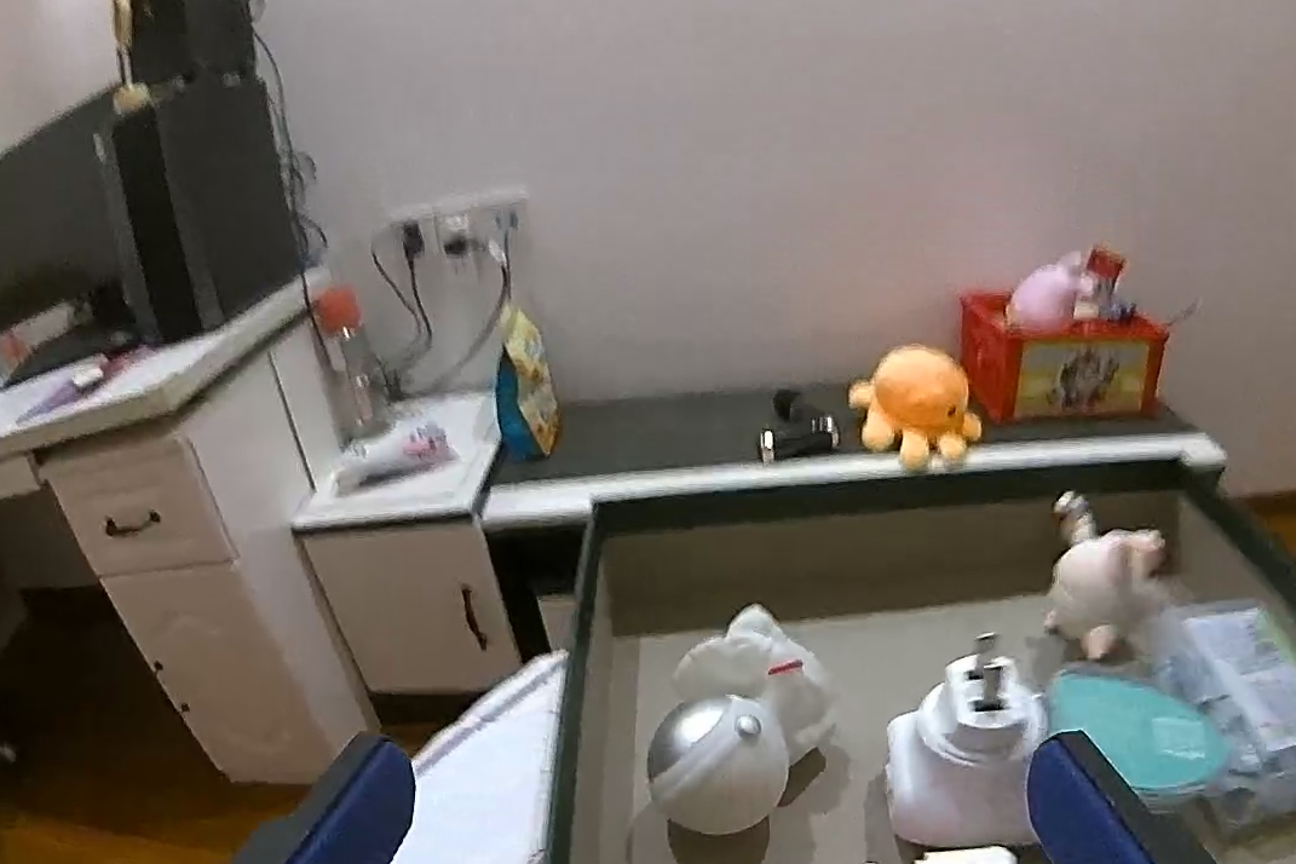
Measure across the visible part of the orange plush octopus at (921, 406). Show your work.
True size: about 16.4 cm
Edge pixels: (862, 423), (969, 393)
Apparent size = sqrt((969 - 862)^2 + (423 - 393)^2) = 111 px
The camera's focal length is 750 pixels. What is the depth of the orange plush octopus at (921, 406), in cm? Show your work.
Distance = focal length * true size / apparent size = 750 * 16.4 / 111 = 110.8 cm
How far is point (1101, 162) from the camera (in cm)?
109.4
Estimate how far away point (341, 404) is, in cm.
112.2
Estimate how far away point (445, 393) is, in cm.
125.6
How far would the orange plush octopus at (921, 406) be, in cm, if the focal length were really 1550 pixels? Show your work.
Distance = focal length * true size / apparent size = 1550 * 16.4 / 111 = 229.0 cm
